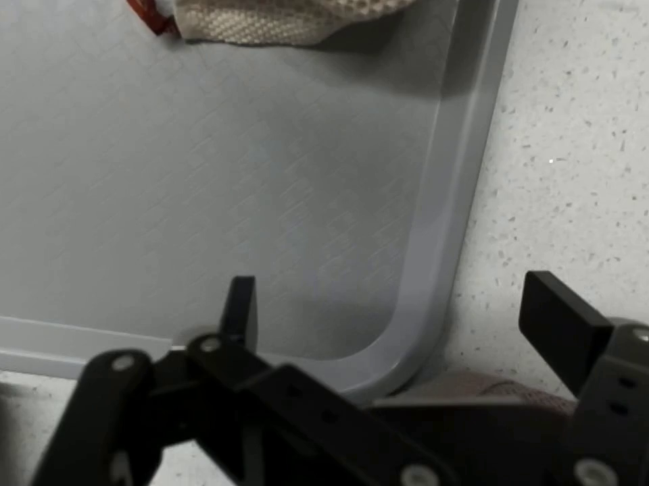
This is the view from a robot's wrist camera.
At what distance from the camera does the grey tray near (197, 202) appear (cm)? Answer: 23 cm
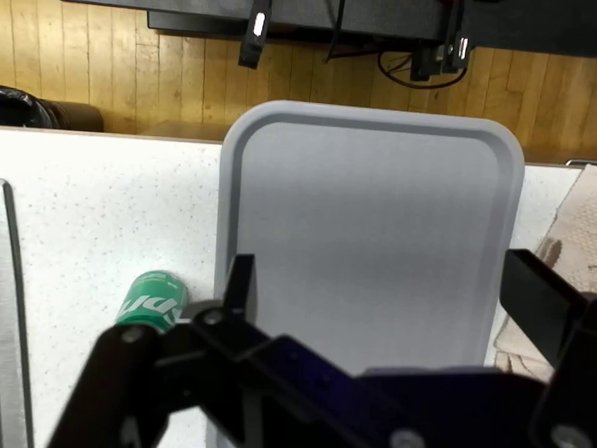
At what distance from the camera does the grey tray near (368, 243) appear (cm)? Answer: 48 cm
